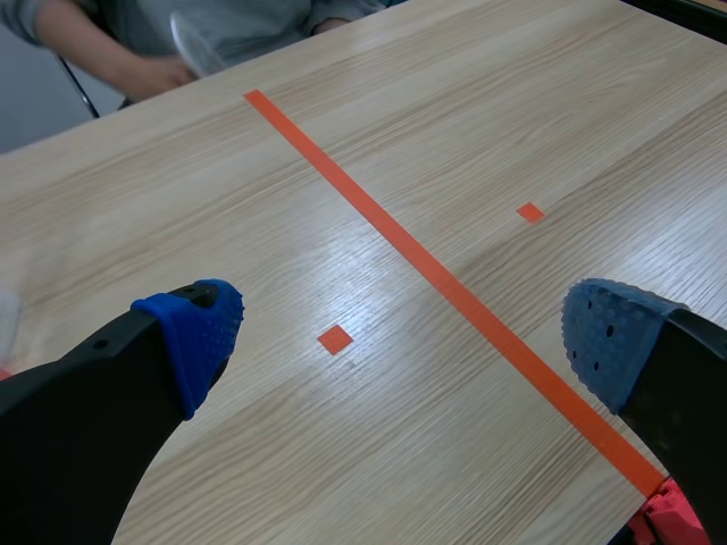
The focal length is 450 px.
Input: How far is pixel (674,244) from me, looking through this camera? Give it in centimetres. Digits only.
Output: 38.6
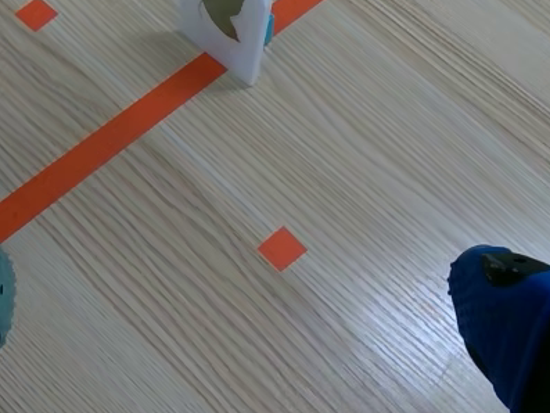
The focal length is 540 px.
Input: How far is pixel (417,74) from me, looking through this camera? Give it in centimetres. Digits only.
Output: 36.1
